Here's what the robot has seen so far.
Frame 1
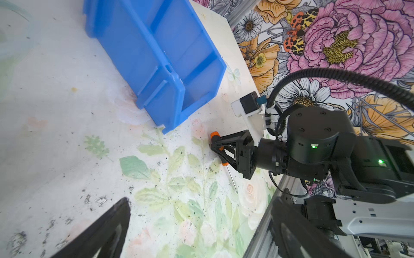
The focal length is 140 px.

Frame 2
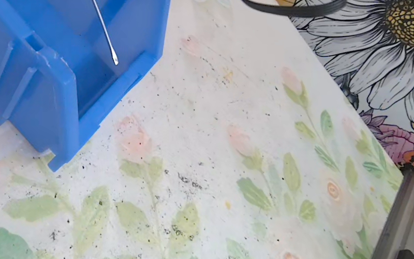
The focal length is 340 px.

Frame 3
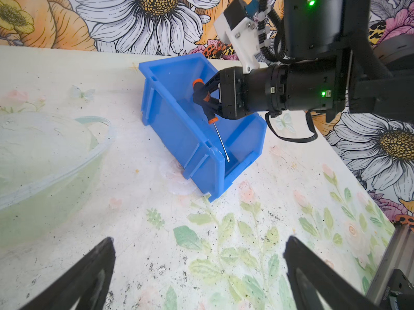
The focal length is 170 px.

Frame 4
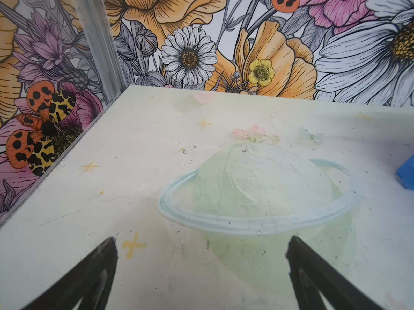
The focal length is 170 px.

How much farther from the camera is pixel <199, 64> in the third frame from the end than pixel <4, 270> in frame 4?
0.309 meters.

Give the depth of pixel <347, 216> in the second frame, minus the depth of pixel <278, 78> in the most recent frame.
0.152 meters.

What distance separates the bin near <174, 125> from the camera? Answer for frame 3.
0.304 meters.

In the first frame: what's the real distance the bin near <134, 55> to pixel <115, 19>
0.050 meters.

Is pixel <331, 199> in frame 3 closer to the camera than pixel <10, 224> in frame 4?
No.

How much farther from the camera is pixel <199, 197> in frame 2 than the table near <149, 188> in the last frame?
0.155 meters.

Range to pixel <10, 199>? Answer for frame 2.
0.247 meters.

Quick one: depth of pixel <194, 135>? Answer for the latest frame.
0.311 meters.

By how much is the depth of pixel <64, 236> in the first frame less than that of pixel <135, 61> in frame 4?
0.257 meters.

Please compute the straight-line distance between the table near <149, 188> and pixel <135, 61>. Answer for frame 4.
0.331 meters.

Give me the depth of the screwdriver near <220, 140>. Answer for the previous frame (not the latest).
0.428 meters.

